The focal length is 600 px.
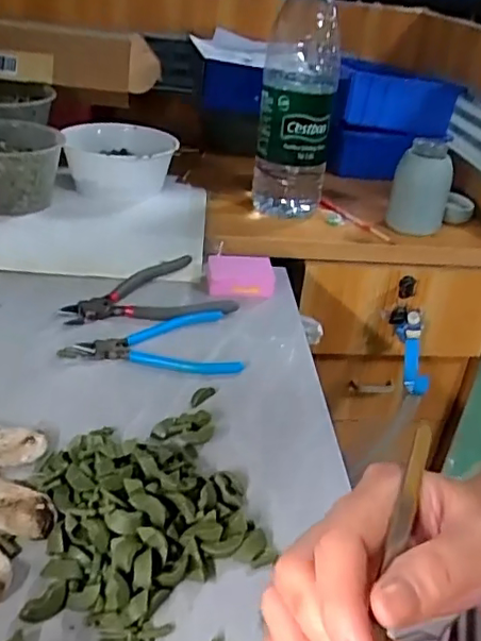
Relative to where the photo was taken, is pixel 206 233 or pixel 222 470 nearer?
pixel 222 470

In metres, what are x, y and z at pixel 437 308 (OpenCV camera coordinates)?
(0.289, -0.017, 0.866)

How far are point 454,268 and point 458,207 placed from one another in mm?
105

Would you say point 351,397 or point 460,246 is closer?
point 460,246

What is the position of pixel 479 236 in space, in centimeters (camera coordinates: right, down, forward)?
(35.1, -12.4, 86.5)

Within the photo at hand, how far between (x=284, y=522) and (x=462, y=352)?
0.604 metres

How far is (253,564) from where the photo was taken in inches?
15.13

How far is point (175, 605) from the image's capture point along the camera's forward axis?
0.358m

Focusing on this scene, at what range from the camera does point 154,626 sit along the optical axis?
1.144 ft

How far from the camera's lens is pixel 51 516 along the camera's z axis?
1.291 feet

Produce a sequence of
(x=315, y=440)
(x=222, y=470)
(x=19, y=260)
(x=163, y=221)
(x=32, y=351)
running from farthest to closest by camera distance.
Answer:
(x=163, y=221) → (x=19, y=260) → (x=32, y=351) → (x=315, y=440) → (x=222, y=470)

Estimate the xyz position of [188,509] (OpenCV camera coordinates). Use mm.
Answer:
(-34, 125, 402)

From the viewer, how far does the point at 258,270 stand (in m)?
0.706

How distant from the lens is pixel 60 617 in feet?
1.146

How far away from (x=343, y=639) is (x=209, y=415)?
1.000 ft

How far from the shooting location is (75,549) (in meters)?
0.376

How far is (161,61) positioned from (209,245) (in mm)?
616

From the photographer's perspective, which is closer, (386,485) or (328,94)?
(386,485)

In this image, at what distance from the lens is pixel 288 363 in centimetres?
58.0

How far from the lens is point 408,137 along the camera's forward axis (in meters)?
1.074

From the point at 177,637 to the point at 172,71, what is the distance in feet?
3.843

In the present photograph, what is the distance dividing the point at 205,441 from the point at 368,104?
70.8 cm

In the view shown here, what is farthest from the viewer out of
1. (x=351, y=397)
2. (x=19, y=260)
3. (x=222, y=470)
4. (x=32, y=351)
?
(x=351, y=397)
